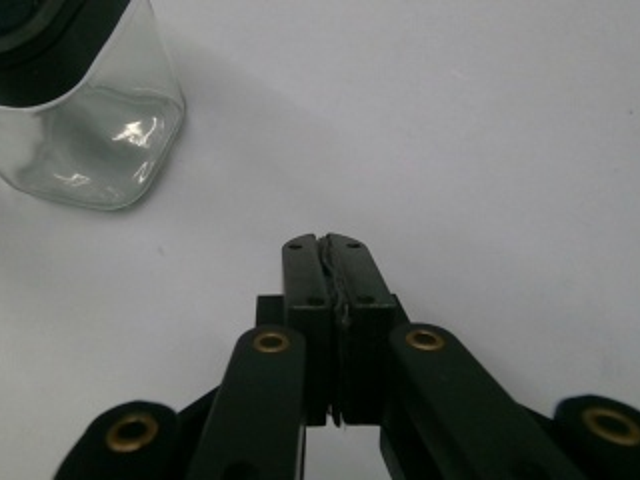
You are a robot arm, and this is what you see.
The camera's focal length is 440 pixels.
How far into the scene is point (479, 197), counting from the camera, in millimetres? about 187 mm
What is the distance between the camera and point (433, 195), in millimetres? about 187 mm
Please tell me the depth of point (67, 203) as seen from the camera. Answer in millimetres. about 181 mm
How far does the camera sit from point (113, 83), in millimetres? about 214 mm
